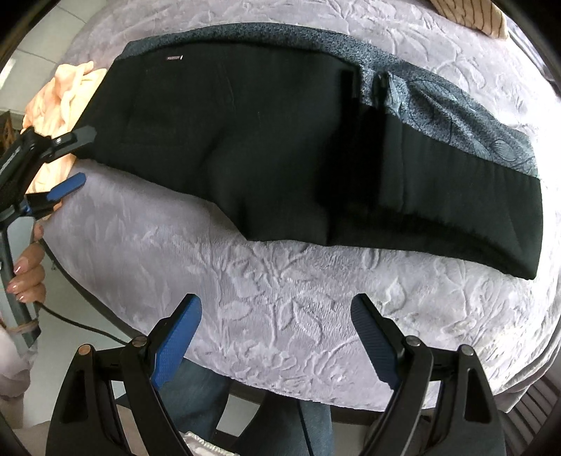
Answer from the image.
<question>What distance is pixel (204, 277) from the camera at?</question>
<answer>Close to 23.1 centimetres.</answer>
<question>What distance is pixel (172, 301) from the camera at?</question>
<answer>Close to 24.3 centimetres.</answer>
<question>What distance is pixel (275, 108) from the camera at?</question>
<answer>Close to 16.7 centimetres.</answer>
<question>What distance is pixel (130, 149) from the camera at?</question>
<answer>Close to 19.1 centimetres.</answer>
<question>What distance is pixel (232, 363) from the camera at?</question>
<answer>Close to 23.5 centimetres.</answer>
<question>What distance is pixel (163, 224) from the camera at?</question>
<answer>Close to 23.3 centimetres.</answer>
